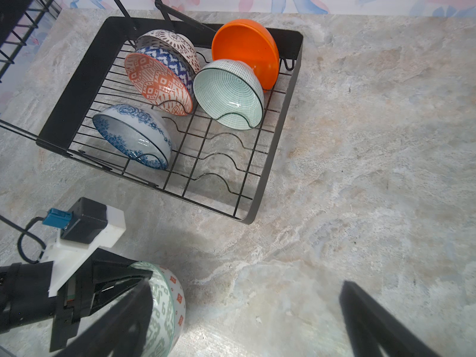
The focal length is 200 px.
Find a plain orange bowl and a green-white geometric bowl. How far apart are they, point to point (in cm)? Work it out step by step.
Plain orange bowl: at (243, 41), depth ≈ 29.9 cm
Green-white geometric bowl: at (229, 94), depth ≈ 32.5 cm
Gap across the image ≈ 6.9 cm
Depth gap = 32.5 - 29.9 = 2.6 cm
Total distance = √(gap across the image² + depth gap²) = √(6.9² + 2.6²) = 7.4 cm
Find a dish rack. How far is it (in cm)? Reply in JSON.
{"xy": [217, 172], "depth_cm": 34.7}
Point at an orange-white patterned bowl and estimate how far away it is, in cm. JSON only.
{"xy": [158, 83], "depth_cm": 37.6}
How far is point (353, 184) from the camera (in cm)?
29.9
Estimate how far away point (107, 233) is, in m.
0.20
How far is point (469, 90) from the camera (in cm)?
30.3
